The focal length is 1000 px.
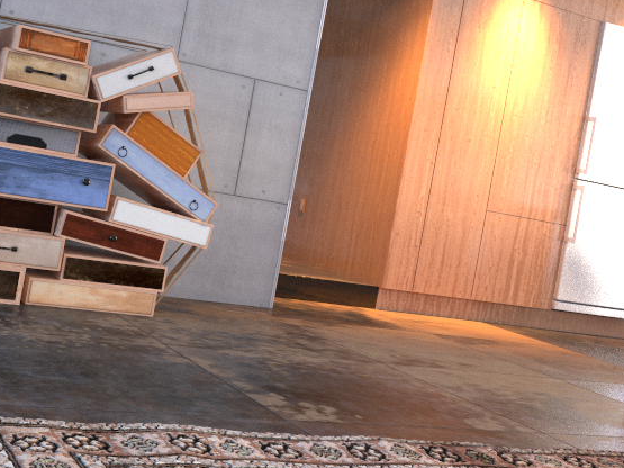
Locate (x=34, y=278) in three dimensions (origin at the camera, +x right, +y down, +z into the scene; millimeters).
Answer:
(-1274, 203, 4563)

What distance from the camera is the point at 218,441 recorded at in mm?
2715

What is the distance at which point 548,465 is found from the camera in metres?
3.17

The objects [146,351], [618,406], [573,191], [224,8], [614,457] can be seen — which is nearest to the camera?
[614,457]

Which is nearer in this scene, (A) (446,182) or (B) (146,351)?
(B) (146,351)

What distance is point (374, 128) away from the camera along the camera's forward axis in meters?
7.36

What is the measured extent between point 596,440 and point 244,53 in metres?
3.04

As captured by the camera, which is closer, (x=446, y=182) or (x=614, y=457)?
(x=614, y=457)

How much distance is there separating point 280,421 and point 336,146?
4.79 m

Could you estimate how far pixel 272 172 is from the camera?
594cm

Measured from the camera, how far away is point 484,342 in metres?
6.28

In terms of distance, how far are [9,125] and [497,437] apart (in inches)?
99.7

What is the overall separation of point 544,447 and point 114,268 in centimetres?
222

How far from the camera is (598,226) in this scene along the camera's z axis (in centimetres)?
787

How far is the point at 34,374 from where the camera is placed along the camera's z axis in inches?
127

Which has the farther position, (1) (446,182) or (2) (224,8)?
(1) (446,182)

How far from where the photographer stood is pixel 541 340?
7.02 meters

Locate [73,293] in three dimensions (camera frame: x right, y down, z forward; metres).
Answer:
(-1.12, 0.27, 4.66)

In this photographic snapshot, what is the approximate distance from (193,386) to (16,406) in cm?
80

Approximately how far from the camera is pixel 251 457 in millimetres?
2639

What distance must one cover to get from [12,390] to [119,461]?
71 cm

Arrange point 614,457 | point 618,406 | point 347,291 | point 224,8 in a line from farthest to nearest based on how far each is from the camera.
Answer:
point 347,291 → point 224,8 → point 618,406 → point 614,457

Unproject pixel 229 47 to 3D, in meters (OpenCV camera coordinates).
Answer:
(-0.48, -1.08, 5.71)
